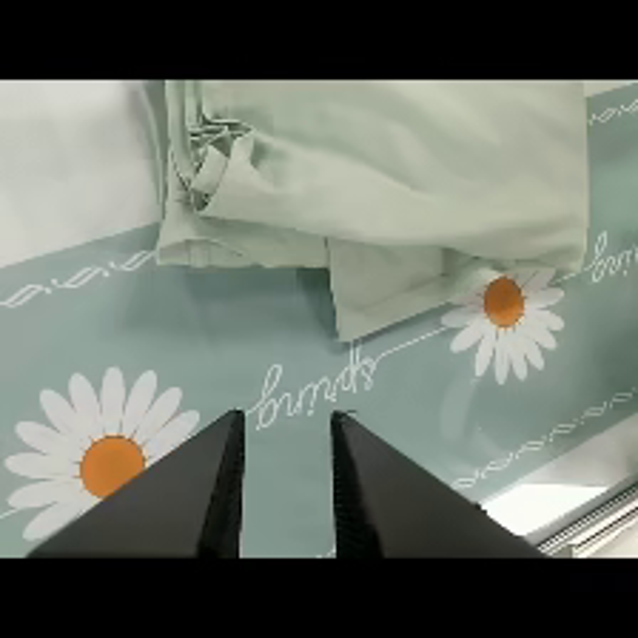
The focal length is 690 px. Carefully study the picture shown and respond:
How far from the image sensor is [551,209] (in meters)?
0.55

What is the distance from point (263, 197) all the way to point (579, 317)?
28.2 cm

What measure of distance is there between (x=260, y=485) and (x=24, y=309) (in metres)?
0.18

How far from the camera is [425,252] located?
49.7cm

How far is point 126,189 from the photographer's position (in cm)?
41.4

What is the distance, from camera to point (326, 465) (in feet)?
1.50

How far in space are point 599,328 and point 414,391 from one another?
0.19 metres

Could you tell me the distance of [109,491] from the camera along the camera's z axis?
1.319 feet

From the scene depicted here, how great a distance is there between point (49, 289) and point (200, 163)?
0.12 metres

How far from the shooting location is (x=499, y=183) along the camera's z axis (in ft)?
1.73

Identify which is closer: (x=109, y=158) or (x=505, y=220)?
(x=109, y=158)

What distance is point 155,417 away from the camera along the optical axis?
41.5 centimetres

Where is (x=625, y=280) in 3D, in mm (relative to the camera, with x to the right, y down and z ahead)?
(276, -42, 576)

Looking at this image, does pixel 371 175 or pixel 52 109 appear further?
pixel 371 175

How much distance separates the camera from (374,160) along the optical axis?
48.3 cm

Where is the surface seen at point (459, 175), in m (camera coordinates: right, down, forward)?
(0.122, -0.116, 0.512)

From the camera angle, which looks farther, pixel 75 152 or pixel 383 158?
pixel 383 158

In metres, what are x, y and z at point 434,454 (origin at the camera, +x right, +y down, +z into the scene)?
(0.099, 0.090, 0.493)

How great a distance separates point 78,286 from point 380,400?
8.43 inches

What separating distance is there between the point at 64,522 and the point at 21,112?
237 mm

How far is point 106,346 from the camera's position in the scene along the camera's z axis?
40.5 cm
